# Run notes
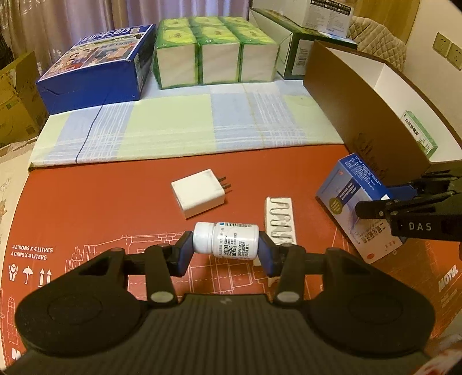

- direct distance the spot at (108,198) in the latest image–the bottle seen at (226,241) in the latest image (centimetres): 19.3
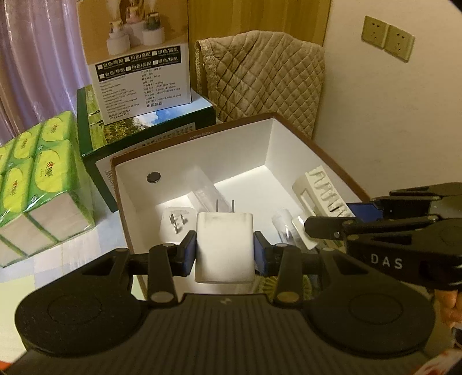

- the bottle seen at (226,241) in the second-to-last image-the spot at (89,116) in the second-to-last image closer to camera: bottle seen at (226,241) in the second-to-last image
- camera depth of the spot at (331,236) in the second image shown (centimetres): 14.7
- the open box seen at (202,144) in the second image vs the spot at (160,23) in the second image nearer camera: spot at (160,23) in the second image
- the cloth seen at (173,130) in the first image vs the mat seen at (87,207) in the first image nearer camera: mat
